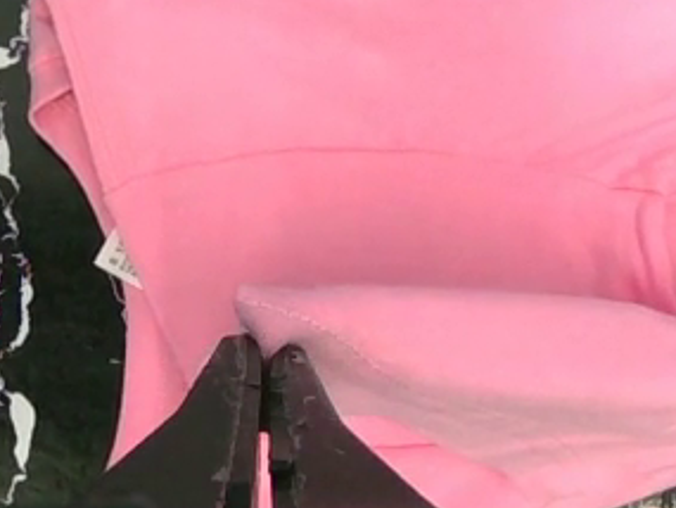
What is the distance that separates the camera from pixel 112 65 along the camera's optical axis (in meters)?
0.348

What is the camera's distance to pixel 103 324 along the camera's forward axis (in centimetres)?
33.7

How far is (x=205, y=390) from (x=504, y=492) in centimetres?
23.4

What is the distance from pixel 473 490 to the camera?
32.6 cm

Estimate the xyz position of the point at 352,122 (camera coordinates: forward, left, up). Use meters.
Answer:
(0.362, -0.005, 0.051)

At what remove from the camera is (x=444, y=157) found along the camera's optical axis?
36.6cm

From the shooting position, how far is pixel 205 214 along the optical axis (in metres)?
0.346

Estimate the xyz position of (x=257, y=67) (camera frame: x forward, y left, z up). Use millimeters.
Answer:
(358, 32, 72)

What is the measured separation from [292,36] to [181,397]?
146 millimetres

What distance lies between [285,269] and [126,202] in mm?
64

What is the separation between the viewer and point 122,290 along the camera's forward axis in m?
0.341

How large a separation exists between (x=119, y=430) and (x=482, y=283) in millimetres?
146

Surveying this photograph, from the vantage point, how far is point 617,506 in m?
0.352

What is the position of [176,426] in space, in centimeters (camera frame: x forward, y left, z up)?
(10.4, 1.8, -2.0)

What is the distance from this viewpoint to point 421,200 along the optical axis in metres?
0.360

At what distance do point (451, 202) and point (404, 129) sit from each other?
0.034 meters

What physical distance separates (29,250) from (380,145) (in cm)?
13.9

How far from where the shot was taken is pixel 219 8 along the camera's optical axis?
36.2 cm
